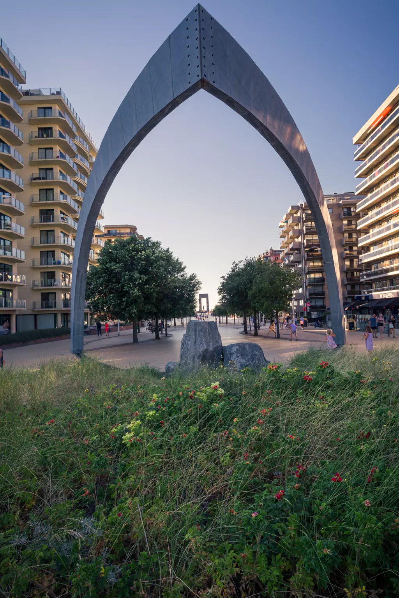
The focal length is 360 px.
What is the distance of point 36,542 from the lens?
8.71ft

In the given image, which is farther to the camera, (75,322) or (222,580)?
(75,322)

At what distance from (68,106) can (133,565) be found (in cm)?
5423

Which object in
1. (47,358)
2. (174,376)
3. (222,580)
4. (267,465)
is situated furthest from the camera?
(47,358)

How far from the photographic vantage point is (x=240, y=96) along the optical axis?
1005 cm

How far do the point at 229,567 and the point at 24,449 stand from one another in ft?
9.22

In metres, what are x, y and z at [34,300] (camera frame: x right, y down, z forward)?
(-19.73, 0.16, 42.69)

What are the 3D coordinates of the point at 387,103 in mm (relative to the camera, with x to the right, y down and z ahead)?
(23536, -24514, 44781)

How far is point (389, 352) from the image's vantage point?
396 inches

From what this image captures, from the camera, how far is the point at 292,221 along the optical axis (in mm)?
76688

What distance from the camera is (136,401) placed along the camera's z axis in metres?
5.28

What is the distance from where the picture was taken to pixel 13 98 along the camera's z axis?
1515 inches

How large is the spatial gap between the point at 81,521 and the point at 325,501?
1.88m

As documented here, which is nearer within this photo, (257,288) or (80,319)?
(80,319)

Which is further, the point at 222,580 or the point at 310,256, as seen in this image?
the point at 310,256

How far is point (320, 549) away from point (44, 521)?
2.12m

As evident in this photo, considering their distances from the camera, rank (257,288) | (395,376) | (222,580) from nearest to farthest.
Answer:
(222,580)
(395,376)
(257,288)

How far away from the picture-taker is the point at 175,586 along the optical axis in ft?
7.32

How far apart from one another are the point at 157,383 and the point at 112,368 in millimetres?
2880

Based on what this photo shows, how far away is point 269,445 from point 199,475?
34.4 inches

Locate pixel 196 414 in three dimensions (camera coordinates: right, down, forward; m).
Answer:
(-0.04, 1.49, 4.62)

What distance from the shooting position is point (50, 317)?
4291cm

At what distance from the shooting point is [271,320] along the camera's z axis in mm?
35688
